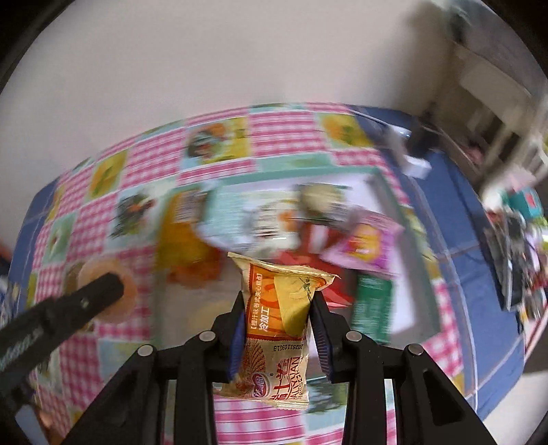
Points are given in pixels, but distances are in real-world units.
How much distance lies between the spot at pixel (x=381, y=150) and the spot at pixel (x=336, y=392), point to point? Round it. roughly 37 centimeters
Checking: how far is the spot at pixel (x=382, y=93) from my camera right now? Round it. roughly 37 centimeters
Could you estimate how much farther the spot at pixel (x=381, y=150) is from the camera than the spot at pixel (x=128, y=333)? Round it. roughly 13 centimeters
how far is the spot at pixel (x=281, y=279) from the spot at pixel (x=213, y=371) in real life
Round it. roughly 6 centimeters
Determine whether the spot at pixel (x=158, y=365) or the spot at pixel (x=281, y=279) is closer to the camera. the spot at pixel (x=158, y=365)
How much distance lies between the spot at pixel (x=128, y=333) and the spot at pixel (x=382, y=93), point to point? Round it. roughly 66 centimeters
